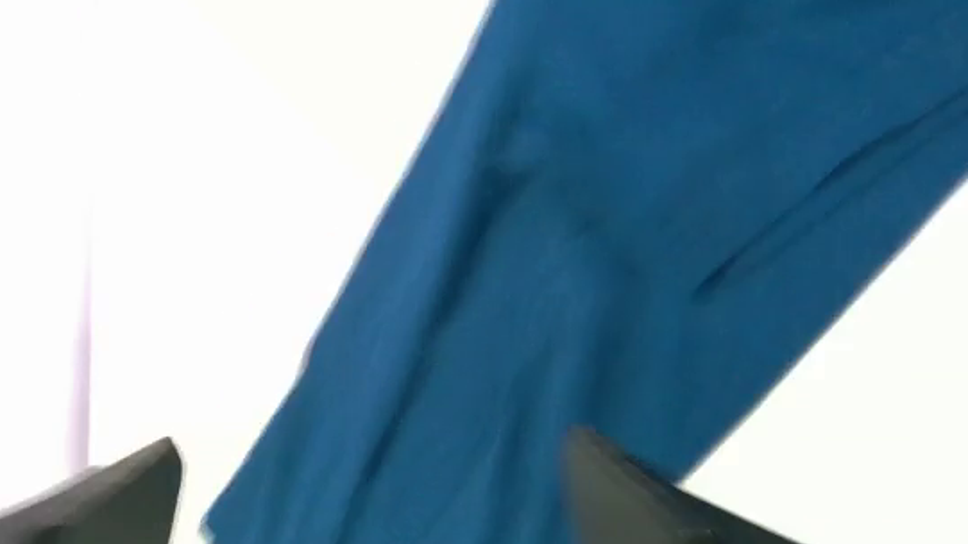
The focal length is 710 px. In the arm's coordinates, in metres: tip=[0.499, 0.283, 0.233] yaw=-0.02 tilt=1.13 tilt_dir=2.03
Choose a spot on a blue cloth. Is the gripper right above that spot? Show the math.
Blue cloth: pixel (704, 119)
Going straight down, the gripper lands at: (728, 417)
Offset right in the picture ~ 0.002 m
Offset up in the picture ~ 0.121 m
Picture right, in the arm's axes = (cos(yaw), sin(yaw)) = (cos(-0.02), sin(-0.02)) = (1.000, -0.020)
Picture up, in the arm's axes = (-sin(yaw), cos(yaw)) = (0.020, 1.000)
Move = offset right * picture right + offset up * picture up = 0.002 * (1.000, -0.020) + 0.121 * (0.020, 1.000) = (0.004, 0.121) m
Target = tip + move = (0.499, 0.283) + (0.004, 0.121) = (0.503, 0.404) m
Distance to move = sqrt(0.004**2 + 0.121**2) = 0.121 m
Lined up (within 0.02 m)? 0.121 >= 0.02, so no
